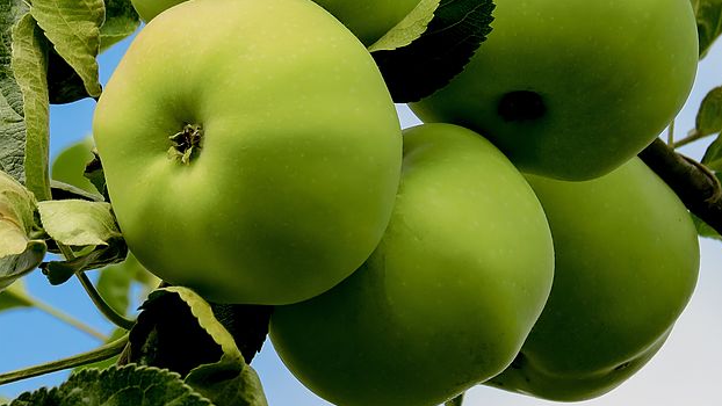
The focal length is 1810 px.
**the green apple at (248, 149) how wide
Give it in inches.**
2.9 in wide.

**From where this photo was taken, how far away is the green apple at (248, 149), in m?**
0.415 m from the camera.

